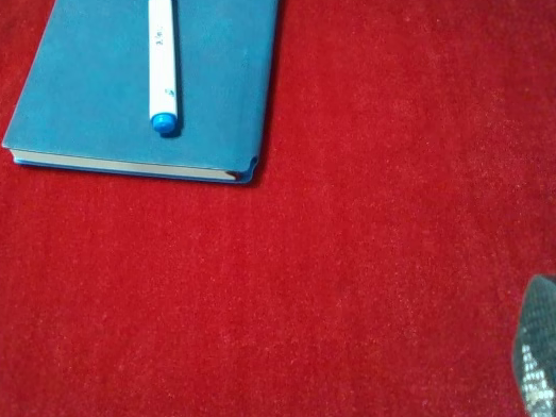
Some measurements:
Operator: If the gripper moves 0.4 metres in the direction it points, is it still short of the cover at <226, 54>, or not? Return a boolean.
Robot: False
